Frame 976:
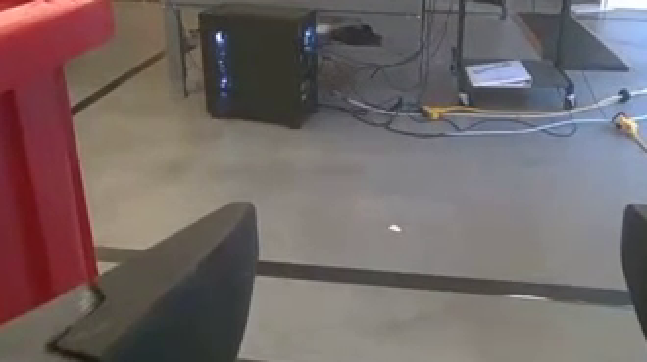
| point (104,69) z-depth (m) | 3.58 |
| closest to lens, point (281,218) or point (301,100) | point (281,218) |
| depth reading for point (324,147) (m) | 2.60 |
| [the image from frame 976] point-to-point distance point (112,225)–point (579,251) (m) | 1.46 |
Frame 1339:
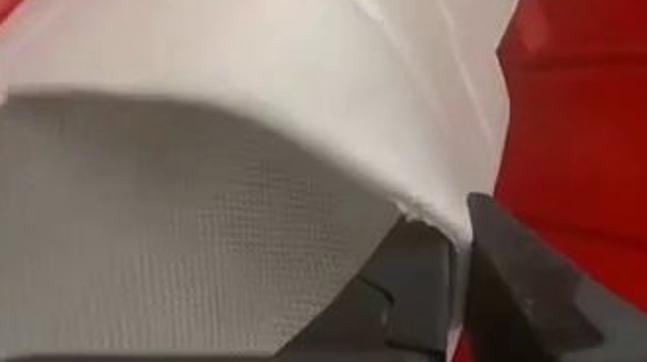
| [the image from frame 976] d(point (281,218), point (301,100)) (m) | 0.79 |
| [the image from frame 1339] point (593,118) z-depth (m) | 0.17 |
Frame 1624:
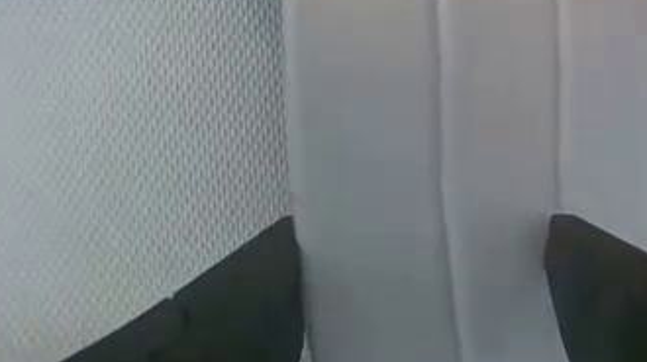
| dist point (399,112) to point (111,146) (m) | 0.06 |
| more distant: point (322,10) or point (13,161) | point (13,161) |
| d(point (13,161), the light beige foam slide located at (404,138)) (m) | 0.08 |
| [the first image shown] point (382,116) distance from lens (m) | 2.90 |
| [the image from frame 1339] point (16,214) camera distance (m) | 0.13 |
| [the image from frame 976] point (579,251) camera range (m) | 1.90 |
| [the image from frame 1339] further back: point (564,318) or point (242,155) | point (242,155) |
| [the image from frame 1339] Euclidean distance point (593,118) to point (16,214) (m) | 0.14 |
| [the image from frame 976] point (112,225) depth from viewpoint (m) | 2.11 |
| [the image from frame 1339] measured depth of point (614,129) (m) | 0.16 |
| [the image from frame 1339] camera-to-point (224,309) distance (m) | 0.14 |
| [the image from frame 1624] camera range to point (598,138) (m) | 0.11 |
